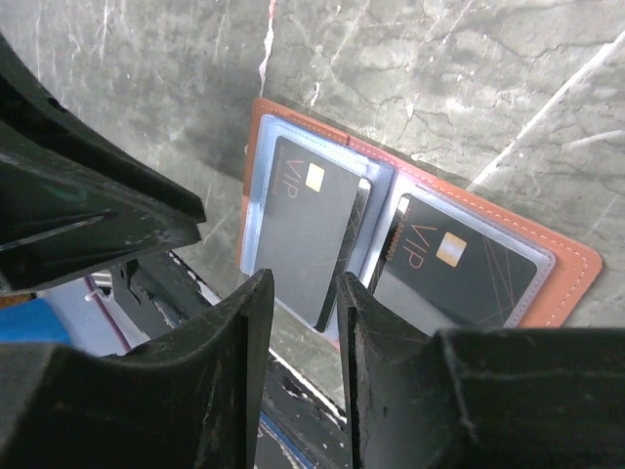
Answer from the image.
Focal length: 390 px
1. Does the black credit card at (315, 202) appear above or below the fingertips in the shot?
above
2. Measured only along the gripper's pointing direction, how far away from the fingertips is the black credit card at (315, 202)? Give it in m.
0.040
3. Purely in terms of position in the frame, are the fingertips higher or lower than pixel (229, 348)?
higher
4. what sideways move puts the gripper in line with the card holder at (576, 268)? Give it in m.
0.084 to the right
